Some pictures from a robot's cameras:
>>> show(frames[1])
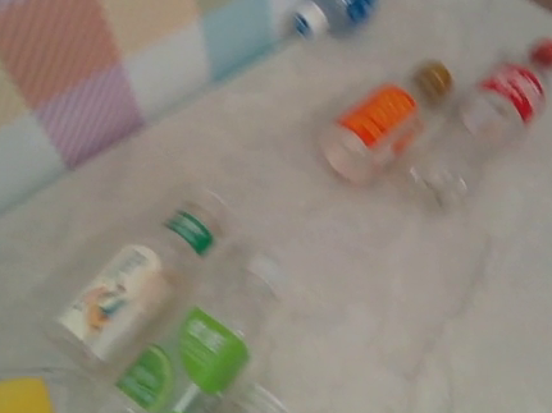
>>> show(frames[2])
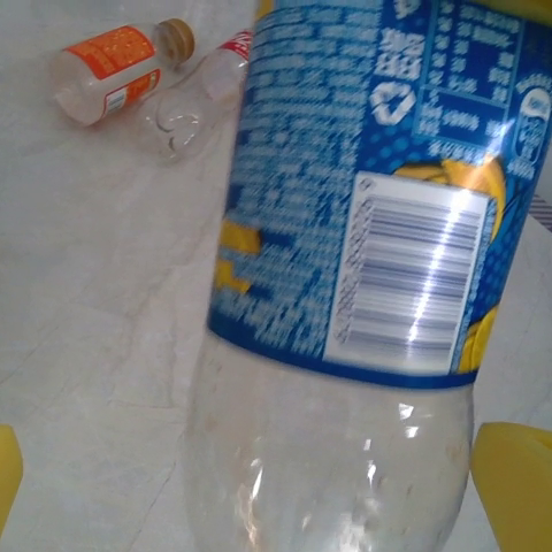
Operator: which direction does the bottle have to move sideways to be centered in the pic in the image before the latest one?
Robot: left
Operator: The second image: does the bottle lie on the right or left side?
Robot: left
